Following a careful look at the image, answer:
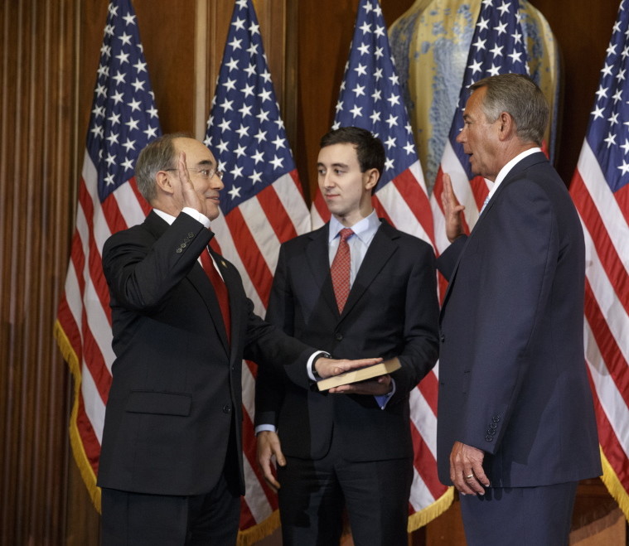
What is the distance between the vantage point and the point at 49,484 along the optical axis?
3.88 metres

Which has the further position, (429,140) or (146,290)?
(429,140)

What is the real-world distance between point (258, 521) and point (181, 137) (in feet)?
5.60

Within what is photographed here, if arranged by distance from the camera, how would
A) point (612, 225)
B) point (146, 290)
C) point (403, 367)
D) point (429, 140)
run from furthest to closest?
point (429, 140), point (612, 225), point (403, 367), point (146, 290)

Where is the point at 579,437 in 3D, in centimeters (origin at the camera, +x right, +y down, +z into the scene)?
(66, 41, 213)

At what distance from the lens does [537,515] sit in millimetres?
2070

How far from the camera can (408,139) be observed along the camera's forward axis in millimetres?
3744

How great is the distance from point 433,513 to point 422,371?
0.95 m

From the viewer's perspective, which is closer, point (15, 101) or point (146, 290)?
point (146, 290)

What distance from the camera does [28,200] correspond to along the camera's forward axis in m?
3.89

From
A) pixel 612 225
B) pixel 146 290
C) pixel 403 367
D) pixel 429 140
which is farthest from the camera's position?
pixel 429 140

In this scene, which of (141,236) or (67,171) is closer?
(141,236)

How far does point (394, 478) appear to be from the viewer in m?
2.83

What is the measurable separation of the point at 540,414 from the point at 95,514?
8.18 ft

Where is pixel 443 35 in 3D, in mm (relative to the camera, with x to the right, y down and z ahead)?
(619, -1139, 4078)

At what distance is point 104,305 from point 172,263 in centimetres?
149

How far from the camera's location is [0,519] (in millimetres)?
3818

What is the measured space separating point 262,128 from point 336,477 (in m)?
1.66

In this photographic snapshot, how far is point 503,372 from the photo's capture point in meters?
2.03

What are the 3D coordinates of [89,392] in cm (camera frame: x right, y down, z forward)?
(-96, 51, 362)

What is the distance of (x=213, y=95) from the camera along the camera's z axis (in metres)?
4.00

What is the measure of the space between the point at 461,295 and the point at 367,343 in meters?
0.73

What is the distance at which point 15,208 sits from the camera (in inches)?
153
